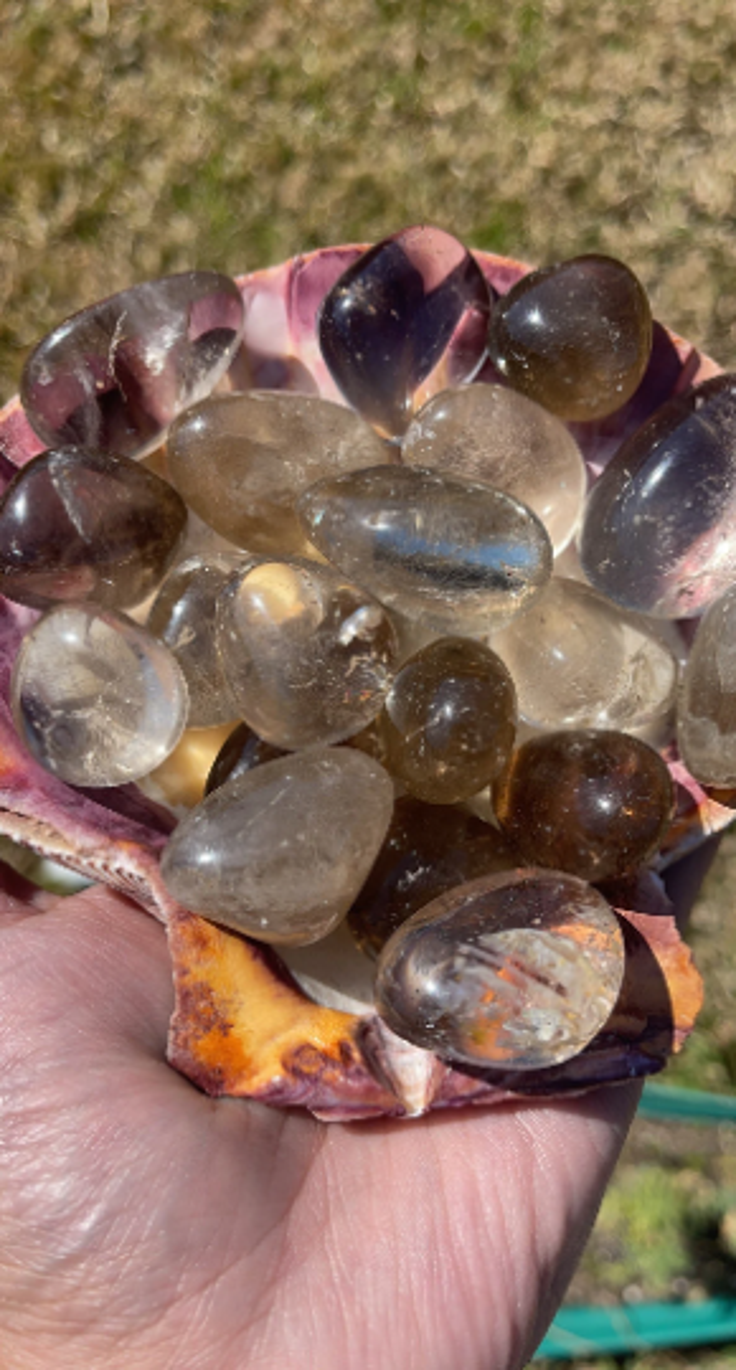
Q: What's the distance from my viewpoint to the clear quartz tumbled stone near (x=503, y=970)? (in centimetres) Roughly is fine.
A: The clear quartz tumbled stone near (x=503, y=970) sits about 28 centimetres away.
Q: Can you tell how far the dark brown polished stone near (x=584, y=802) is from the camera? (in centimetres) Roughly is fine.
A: Close to 30 centimetres.
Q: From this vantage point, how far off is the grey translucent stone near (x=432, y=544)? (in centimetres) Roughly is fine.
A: I'd estimate 30 centimetres.
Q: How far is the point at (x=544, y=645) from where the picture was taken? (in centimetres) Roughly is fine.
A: Approximately 31 centimetres.
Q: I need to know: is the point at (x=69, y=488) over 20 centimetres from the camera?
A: Yes.
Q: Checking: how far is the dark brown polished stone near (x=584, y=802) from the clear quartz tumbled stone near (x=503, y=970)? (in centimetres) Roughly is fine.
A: About 3 centimetres, straight-line.
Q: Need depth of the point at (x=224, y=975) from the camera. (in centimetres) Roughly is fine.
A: Somewhere near 30 centimetres.
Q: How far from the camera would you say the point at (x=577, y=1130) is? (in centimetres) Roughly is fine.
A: That's 33 centimetres.
